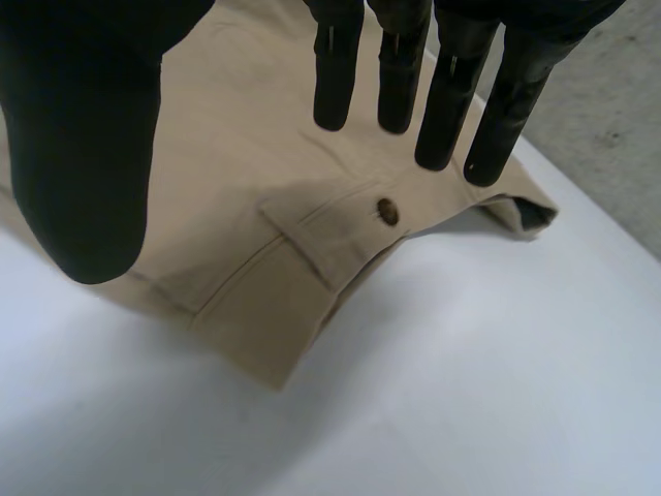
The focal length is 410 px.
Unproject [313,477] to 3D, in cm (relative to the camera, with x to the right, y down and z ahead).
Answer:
(-0.7, 12.2, 21.1)

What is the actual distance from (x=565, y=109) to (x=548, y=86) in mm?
41

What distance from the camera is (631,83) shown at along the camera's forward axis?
523mm

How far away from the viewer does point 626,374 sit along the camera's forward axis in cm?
36.1

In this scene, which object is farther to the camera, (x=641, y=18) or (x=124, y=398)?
(x=641, y=18)

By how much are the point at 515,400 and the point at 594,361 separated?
0.373ft

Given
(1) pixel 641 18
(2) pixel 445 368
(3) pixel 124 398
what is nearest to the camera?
(3) pixel 124 398

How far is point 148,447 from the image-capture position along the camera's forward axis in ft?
0.627

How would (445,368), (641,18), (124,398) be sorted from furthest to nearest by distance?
(641,18) → (445,368) → (124,398)

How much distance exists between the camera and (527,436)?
0.923 feet

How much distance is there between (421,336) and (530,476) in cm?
11.2

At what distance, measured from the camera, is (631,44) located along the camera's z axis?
1.689 ft

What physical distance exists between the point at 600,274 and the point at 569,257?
1.79 inches

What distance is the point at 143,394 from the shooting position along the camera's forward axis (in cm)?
20.2

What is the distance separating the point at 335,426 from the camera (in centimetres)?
23.1

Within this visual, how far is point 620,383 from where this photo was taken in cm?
35.1

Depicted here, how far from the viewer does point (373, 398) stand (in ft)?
0.821

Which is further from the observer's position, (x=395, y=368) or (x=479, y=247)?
(x=479, y=247)

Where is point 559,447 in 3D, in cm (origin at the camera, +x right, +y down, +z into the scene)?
(16.6, 14.5, 28.7)

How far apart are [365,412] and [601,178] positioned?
523mm

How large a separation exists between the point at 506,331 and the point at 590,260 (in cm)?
20.5

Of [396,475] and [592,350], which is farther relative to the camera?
[592,350]

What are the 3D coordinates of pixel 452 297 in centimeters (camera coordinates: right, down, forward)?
(10.1, 4.2, 32.5)
